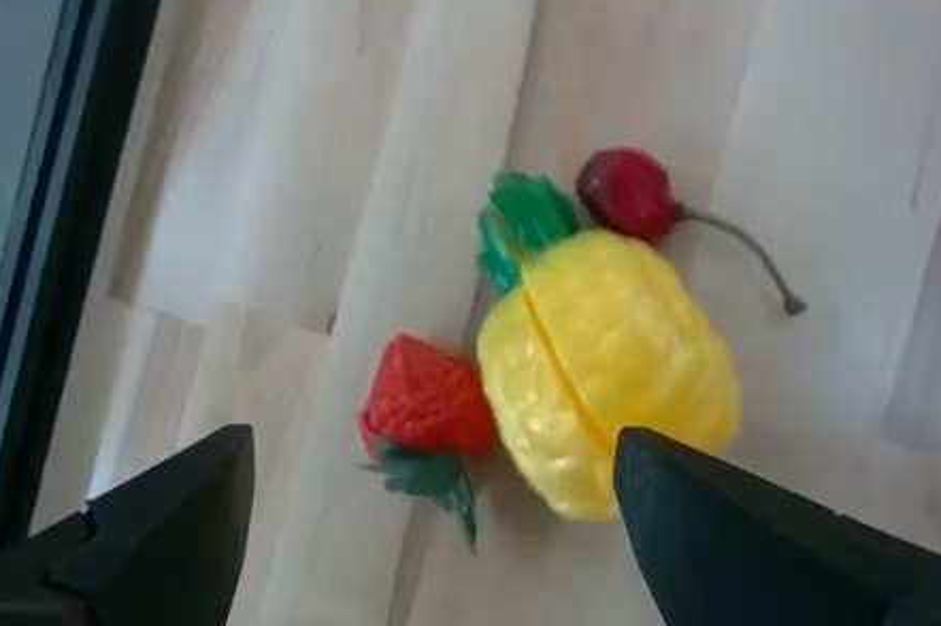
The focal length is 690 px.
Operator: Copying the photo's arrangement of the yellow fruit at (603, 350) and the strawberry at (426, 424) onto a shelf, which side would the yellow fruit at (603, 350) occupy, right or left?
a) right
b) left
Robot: a) right
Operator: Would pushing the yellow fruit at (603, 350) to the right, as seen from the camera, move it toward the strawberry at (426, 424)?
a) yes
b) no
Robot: b) no
